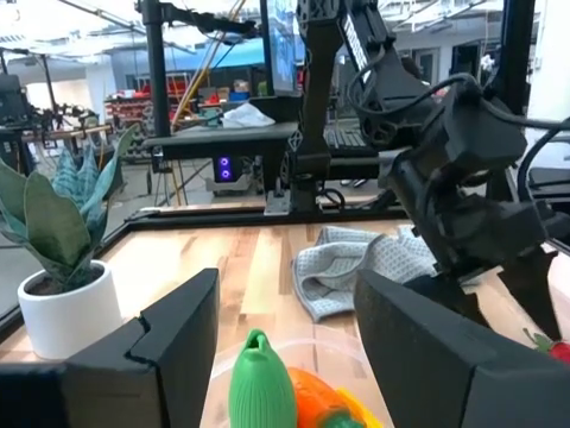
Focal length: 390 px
<question>Distance from the surface at (154, 274) to the surface at (127, 237)?
[A] 12 centimetres
[B] 21 centimetres
[C] 37 centimetres</question>
<answer>B</answer>
<question>What's the distance from my viewpoint to the surface at (519, 76)?
[A] 74 centimetres
[B] 36 centimetres</question>
<answer>A</answer>
<question>What is the depth value of the surface at (45, 98)?
[A] 239 centimetres
[B] 670 centimetres
[C] 475 centimetres
[D] 337 centimetres</question>
<answer>C</answer>
<question>Estimate the camera's range to the surface at (154, 274).
[A] 242 centimetres
[B] 123 centimetres
[C] 474 centimetres
[D] 63 centimetres</question>
<answer>D</answer>
<question>What's the z-distance of the surface at (472, 315) from the camera?
[A] 76 centimetres
[B] 36 centimetres
[C] 110 centimetres
[D] 52 centimetres</question>
<answer>B</answer>
